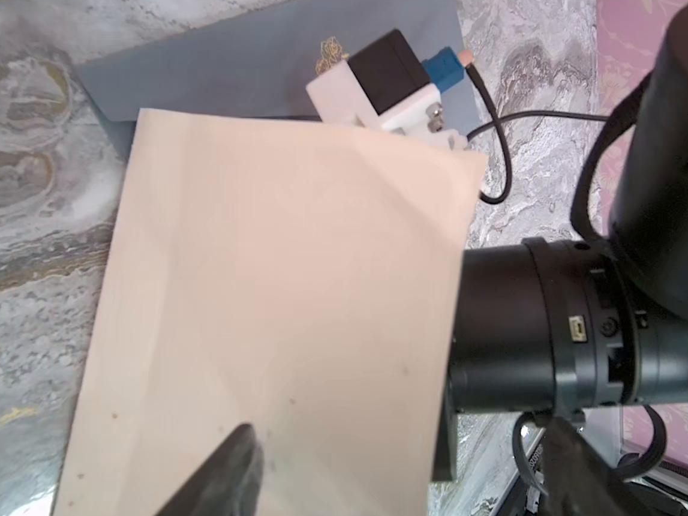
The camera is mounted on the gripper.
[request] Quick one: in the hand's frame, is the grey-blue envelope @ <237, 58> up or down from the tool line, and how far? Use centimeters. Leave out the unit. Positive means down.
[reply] -6.5
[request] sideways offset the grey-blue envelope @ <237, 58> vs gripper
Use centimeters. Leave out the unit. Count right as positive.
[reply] -7.1
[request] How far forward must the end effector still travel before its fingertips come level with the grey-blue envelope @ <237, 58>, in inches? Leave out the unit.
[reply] 4.7
